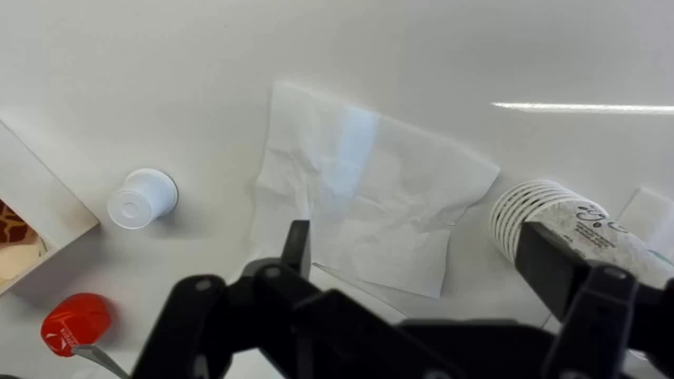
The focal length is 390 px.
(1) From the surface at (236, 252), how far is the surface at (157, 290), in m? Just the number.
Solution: 0.095
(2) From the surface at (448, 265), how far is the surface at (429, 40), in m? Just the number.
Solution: 0.229
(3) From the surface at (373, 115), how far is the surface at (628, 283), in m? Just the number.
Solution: 0.275
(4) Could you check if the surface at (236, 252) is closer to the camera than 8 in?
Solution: no
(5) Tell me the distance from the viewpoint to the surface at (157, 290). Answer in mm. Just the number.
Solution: 408
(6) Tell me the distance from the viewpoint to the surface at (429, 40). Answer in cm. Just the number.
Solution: 34.4
